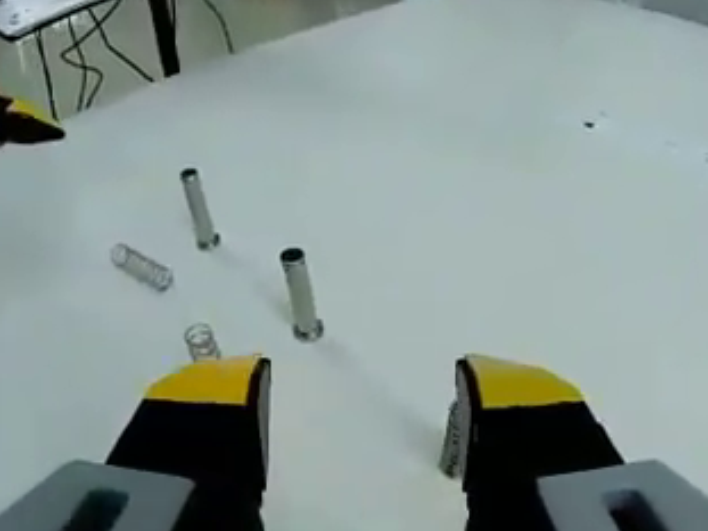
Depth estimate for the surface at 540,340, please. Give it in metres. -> ~0.25 metres
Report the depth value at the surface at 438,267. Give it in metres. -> ~0.30 metres
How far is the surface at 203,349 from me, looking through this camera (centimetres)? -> ~26 centimetres
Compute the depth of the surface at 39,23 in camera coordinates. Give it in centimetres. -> ~45 centimetres
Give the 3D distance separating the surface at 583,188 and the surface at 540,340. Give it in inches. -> ~7 inches
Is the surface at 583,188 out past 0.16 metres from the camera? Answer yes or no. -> yes
